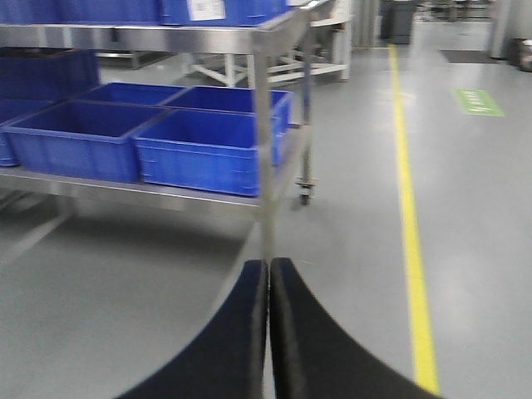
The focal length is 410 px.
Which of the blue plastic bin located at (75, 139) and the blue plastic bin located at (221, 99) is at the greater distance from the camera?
the blue plastic bin located at (221, 99)
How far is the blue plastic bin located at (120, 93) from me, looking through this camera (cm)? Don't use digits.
one hundred ninety-eight centimetres
